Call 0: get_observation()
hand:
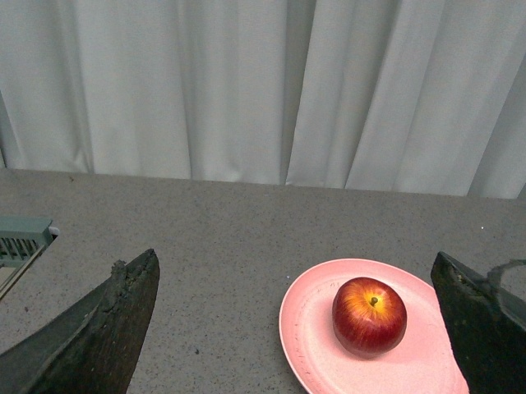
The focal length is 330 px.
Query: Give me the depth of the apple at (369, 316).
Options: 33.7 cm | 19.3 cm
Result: 33.7 cm
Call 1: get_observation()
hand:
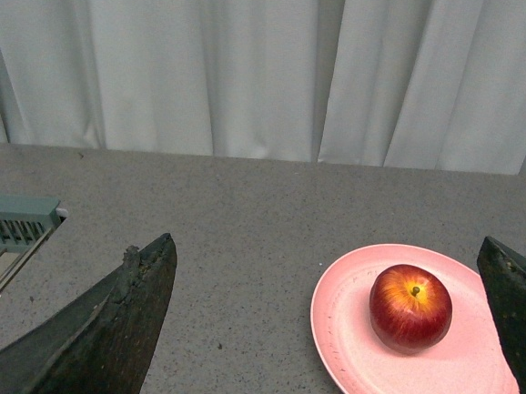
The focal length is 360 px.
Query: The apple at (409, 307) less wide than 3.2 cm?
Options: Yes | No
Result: No
